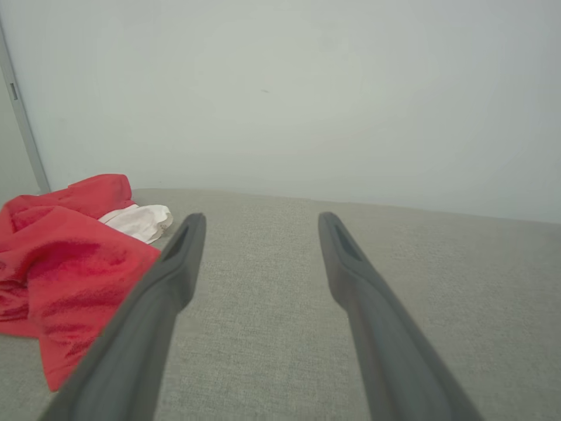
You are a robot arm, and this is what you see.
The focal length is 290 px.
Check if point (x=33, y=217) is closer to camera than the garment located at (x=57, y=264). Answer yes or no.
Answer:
no
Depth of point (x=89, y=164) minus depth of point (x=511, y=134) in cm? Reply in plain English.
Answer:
The additional distance from the camera to point (x=89, y=164), beyond point (x=511, y=134), is 14.4 centimeters.
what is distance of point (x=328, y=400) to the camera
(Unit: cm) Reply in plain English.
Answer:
The picture puts point (x=328, y=400) at a depth of 20.6 centimeters.
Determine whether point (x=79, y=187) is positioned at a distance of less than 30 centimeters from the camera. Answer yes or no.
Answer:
no
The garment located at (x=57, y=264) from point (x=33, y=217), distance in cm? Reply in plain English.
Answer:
Measured point to point, the garment located at (x=57, y=264) and point (x=33, y=217) are 8.0 centimeters apart.
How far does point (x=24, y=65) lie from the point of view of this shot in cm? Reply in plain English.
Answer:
Measured from the camera, point (x=24, y=65) is 60.9 centimeters away.
